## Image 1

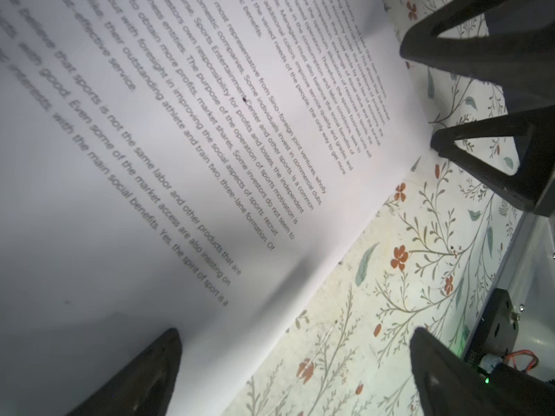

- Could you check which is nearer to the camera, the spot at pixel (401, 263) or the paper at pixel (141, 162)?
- The paper at pixel (141, 162), it seems.
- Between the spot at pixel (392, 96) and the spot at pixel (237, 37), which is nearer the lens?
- It looks like the spot at pixel (237, 37) is nearer.
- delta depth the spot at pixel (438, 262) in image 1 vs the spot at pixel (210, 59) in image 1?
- It's 8.6 centimeters deeper.
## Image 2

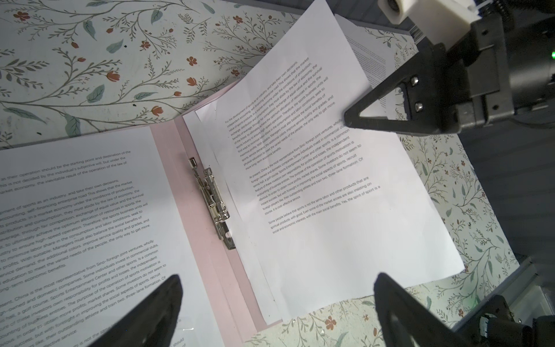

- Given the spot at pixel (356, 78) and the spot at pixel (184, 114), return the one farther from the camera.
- The spot at pixel (184, 114) sits farther back.
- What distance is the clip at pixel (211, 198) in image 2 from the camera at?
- It's 27.6 centimeters away.
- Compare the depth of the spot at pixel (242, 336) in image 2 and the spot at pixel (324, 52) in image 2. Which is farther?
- I'd go with the spot at pixel (242, 336) in image 2.
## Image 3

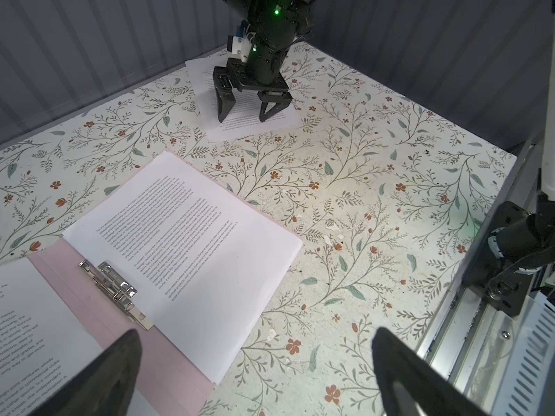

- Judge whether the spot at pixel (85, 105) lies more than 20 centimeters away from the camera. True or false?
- true
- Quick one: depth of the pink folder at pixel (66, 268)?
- Approximately 30.5 centimeters.
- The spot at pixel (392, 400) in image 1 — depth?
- The depth is 16.6 centimeters.
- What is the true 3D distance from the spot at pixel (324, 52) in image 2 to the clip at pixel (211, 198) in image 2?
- Looks like 22.2 centimeters.
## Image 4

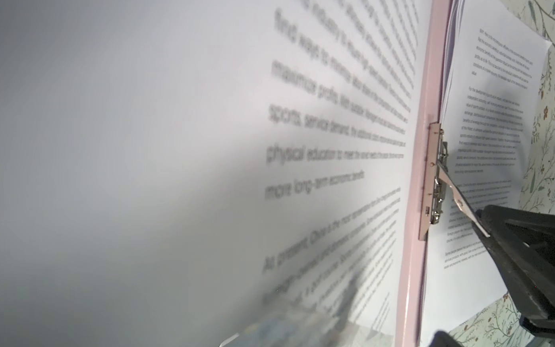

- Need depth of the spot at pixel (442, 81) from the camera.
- It's 22.0 centimeters away.
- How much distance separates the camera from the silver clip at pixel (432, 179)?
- Roughly 22.1 centimeters from the viewpoint.
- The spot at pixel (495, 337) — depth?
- I'd say 35.6 centimeters.
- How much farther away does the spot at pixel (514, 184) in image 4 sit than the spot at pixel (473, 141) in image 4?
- by 6.8 centimeters
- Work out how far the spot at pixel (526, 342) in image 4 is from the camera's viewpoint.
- Maybe 43.9 centimeters.
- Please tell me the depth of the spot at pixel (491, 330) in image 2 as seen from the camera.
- About 38.2 centimeters from the camera.
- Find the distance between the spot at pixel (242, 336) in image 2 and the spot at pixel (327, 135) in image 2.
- That's roughly 26.2 centimeters.
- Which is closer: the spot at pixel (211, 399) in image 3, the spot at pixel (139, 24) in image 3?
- The spot at pixel (211, 399) in image 3 is closest.
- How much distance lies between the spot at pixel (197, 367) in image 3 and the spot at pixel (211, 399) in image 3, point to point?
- Roughly 3.5 centimeters.
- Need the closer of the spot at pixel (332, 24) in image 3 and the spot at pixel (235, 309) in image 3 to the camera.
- That's the spot at pixel (235, 309) in image 3.
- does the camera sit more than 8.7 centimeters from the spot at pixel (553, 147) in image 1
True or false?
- true
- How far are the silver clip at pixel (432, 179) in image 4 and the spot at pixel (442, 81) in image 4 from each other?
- My estimate is 7.7 centimeters.
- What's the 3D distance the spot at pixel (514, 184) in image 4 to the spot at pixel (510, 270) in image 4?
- They're about 21.0 centimeters apart.
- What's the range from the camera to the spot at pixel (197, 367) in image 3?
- The camera is 27.5 centimeters from the spot at pixel (197, 367) in image 3.
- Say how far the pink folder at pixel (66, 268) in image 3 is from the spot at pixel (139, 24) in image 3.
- I'd say 49.9 centimeters.
